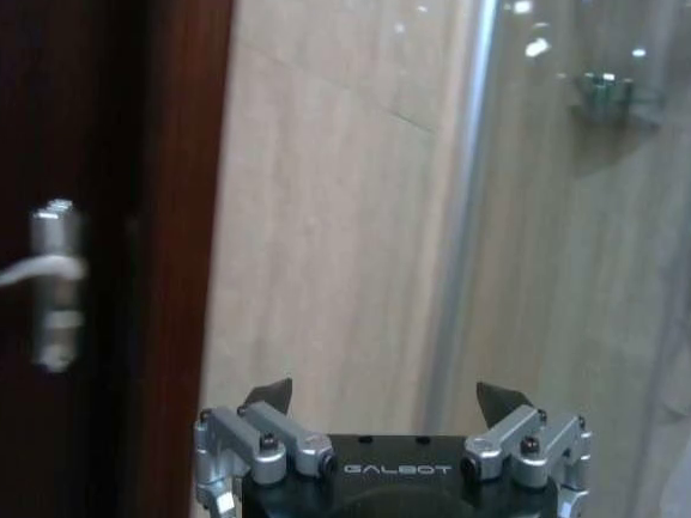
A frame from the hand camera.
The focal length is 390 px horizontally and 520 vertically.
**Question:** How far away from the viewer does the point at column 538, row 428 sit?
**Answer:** 0.150 m

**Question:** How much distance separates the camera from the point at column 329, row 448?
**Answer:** 0.144 m

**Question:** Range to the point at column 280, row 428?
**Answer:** 0.149 m

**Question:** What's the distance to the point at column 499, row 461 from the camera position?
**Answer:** 0.136 m

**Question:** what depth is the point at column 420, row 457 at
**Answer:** 0.148 m

